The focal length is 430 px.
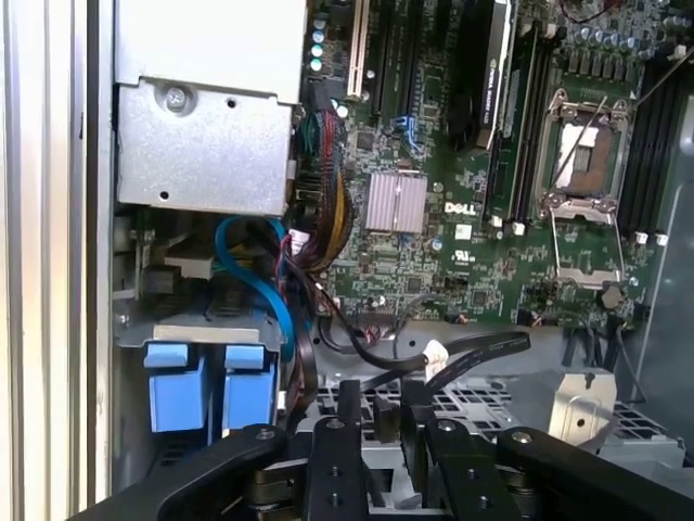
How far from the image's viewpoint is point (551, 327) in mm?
383

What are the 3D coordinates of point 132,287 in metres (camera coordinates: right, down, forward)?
(-0.094, 0.010, 0.187)

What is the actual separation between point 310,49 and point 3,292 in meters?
0.23

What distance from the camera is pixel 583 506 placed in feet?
0.30

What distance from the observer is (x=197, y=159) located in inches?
6.34

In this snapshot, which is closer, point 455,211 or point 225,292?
point 225,292

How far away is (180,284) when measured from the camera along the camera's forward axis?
0.23 m

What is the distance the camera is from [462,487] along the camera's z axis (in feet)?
0.28

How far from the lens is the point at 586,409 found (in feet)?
0.96

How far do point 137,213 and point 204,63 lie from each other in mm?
72

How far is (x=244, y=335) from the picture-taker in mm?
187

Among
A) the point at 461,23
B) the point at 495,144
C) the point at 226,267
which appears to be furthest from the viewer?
the point at 495,144

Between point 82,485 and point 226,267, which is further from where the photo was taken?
point 226,267

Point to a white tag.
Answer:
(434, 352)

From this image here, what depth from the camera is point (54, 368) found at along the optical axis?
16.1 centimetres

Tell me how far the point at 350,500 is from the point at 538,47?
33.3 cm

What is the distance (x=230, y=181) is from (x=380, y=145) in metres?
0.18

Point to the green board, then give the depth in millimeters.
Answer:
(412, 278), 339 millimeters

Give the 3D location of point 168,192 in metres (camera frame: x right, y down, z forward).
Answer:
(-0.068, -0.027, 0.161)
